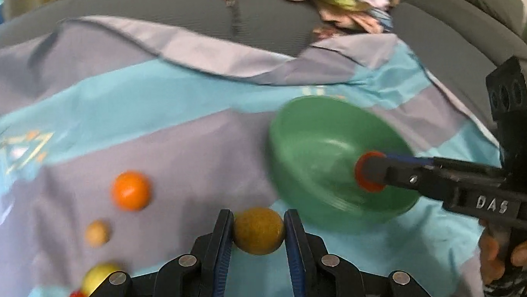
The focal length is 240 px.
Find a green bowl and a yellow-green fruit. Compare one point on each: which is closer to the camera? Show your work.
Green bowl: at (318, 136), depth ≈ 36.0 cm
Yellow-green fruit: at (258, 227), depth ≈ 10.3 cm
Depths: 10.3 < 36.0
Closer to the camera: yellow-green fruit
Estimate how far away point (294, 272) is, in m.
0.083
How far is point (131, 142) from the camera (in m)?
0.276
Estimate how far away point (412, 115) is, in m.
0.555
